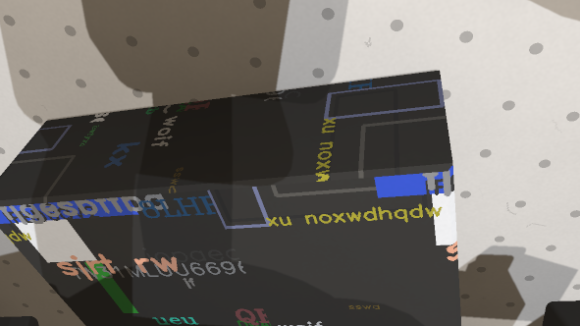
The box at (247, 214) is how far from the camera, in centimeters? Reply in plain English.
The z-distance from the camera to the box at (247, 214) is 8.5 centimeters.
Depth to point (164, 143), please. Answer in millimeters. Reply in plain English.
Looking through the camera, point (164, 143) is about 95 millimeters away.
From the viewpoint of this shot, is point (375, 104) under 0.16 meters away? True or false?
True
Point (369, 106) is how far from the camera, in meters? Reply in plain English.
Measured from the camera, point (369, 106) is 0.088 meters away.
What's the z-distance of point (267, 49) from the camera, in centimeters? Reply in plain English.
In camera coordinates, point (267, 49) has a depth of 9.5 centimeters.
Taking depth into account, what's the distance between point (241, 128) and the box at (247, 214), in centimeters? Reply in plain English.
Straight-line distance, point (241, 128) to the box at (247, 214): 1.7 centimeters.
